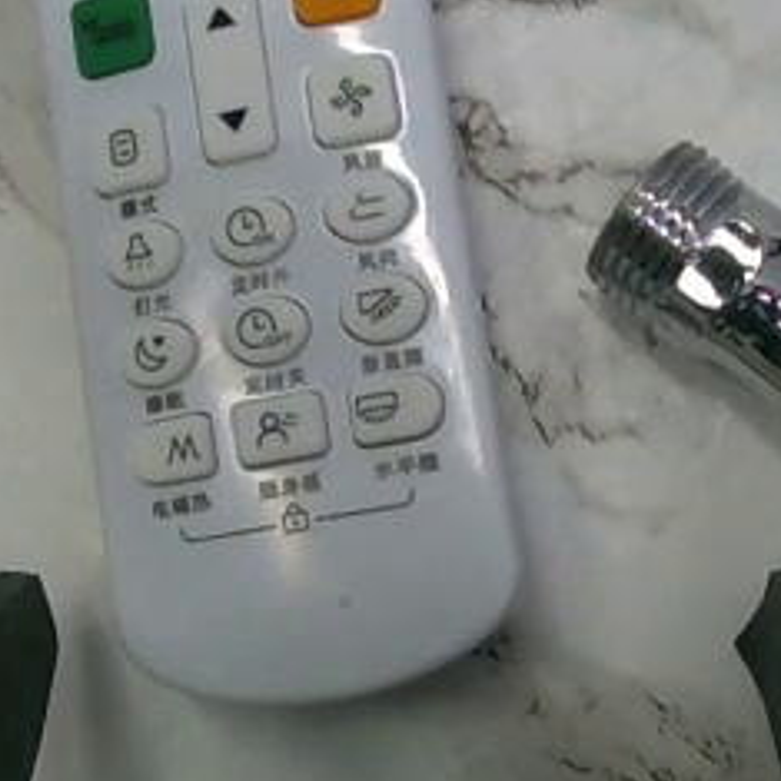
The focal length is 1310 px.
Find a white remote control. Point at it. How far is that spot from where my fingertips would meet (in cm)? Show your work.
Where the fingertips would meet: pixel (400, 602), depth ≈ 14.9 cm
White remote control: pixel (280, 304), depth ≈ 14.1 cm
Forward = object depth - fingertip depth = 14.1 - 14.9 = -0.8 cm
Right of the fingertips ≈ -1.3 cm
Down from the fingertips ≈ -3.3 cm
Distance = √(forward² + right² + down²) = √((-0.8)² + (-1.3)² + (-3.3)²) = 3.6 cm
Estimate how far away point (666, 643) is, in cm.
15.5
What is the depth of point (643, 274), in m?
0.143
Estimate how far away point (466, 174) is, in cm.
16.4
